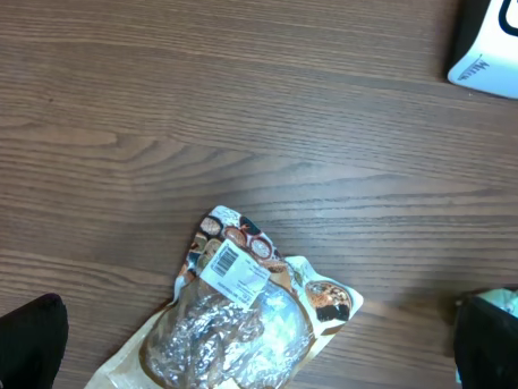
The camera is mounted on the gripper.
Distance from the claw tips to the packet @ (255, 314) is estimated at 224 mm.
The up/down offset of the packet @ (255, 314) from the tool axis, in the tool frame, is 159 mm down.
